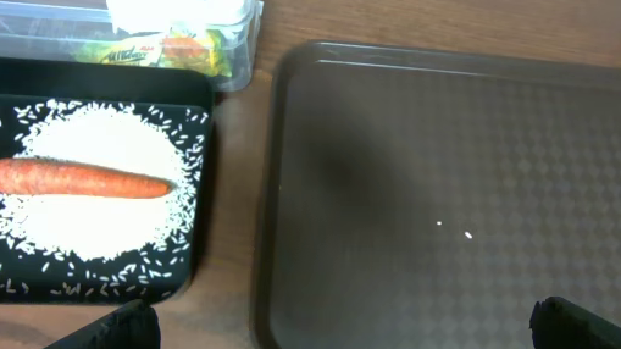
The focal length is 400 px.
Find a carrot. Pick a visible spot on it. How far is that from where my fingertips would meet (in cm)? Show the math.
Where the fingertips would meet: pixel (339, 320), depth ≈ 9.5 cm
Carrot: pixel (14, 175), depth ≈ 29.3 cm
Ahead = object depth − fingertip depth = 29.3 − 9.5 = 19.8 cm
Right of the fingertips ≈ -24.6 cm
Down from the fingertips ≈ -3.8 cm
Distance = √(ahead² + right² + down²) = √(19.8² + (-24.6)² + (-3.8)²) = 31.8 cm
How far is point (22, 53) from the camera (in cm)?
31.3
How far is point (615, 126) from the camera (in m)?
0.402
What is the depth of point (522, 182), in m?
0.365
